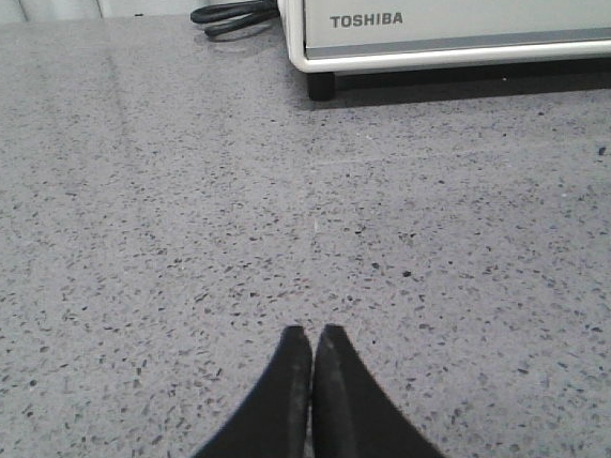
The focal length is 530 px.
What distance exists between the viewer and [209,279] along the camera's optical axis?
20.7cm

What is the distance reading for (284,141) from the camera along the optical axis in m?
0.298

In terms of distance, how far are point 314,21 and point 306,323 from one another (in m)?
0.189

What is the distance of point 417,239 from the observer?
21.8cm

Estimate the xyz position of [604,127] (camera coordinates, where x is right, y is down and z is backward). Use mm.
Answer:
(162, -55, -285)

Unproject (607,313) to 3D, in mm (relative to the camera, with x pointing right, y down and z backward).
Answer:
(102, 28, -180)

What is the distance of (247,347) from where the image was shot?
17.9cm

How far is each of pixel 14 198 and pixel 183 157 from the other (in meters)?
0.084

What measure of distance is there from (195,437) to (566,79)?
0.319 meters

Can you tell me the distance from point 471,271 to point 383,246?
36 mm

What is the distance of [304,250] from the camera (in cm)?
21.8

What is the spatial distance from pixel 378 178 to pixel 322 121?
74 millimetres

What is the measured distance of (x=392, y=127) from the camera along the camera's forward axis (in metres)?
0.303

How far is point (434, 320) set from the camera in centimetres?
18.2

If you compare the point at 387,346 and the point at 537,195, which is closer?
the point at 387,346

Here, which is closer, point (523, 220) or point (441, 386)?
point (441, 386)

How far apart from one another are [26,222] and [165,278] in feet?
0.283

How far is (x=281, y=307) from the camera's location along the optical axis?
0.631 ft

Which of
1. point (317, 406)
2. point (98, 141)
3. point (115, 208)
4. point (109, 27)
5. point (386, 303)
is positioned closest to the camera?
point (317, 406)

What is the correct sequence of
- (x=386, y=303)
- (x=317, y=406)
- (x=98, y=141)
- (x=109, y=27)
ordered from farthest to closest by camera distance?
(x=109, y=27), (x=98, y=141), (x=386, y=303), (x=317, y=406)

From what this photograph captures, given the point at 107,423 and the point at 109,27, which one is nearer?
the point at 107,423

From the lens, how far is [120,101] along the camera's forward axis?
362mm

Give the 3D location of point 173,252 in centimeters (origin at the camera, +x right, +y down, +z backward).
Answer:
(-5.5, 1.0, -22.3)
